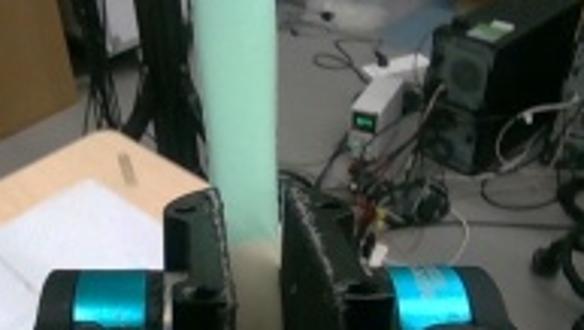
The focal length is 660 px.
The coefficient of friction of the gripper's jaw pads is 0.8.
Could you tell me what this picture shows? A robot gripper's black jaws are around the lower end of a pale green upright object, with a wooden table on the left and a cluttered floor of cables and electronics behind.
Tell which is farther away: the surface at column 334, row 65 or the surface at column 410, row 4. the surface at column 410, row 4
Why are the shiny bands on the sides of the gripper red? They're blue, not red.
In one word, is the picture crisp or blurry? Blurry
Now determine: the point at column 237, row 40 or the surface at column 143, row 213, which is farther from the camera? The surface at column 143, row 213 is farther.
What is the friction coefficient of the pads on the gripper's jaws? The jaw pads have a friction coefficient of 0.8.
